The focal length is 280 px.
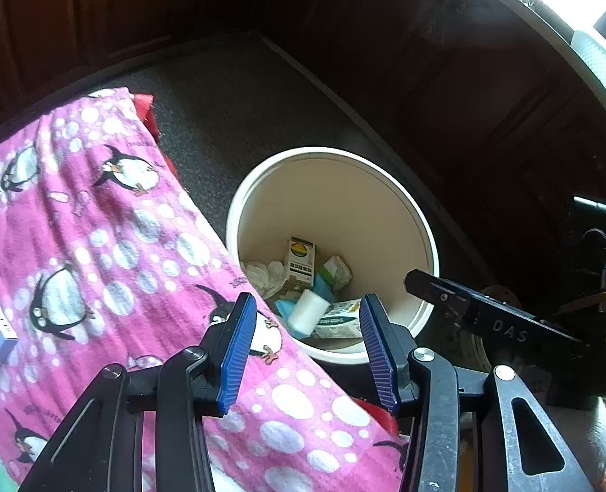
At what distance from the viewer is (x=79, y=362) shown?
0.121m

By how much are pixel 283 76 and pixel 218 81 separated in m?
0.294

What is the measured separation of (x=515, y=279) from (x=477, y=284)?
16.3 cm

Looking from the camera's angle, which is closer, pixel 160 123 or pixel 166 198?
pixel 166 198

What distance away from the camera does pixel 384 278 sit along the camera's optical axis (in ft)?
1.471

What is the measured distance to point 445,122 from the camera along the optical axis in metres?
0.776

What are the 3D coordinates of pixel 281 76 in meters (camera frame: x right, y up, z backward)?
(-0.096, 0.749, -1.096)

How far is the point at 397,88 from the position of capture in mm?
836

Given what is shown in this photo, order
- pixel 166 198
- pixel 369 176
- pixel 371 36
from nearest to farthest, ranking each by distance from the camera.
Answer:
pixel 166 198
pixel 369 176
pixel 371 36

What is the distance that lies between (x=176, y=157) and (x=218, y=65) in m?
0.551

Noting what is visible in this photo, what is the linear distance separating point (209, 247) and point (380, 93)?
97.4cm

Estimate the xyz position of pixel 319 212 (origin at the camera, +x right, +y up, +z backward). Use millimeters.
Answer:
(27, 56, -468)

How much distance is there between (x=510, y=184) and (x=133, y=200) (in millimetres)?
954

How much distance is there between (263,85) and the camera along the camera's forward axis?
3.419 ft

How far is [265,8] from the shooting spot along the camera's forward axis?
3.216 ft

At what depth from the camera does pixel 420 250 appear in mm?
375

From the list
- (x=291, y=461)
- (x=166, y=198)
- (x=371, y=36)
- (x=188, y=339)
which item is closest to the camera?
(x=291, y=461)

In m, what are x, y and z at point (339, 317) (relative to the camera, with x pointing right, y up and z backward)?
(0.050, -0.100, -0.383)

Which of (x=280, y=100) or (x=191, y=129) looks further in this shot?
(x=280, y=100)

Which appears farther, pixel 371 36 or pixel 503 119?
pixel 371 36

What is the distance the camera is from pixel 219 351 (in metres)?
0.080

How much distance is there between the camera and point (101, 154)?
0.566ft

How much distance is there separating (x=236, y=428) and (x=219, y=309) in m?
0.072
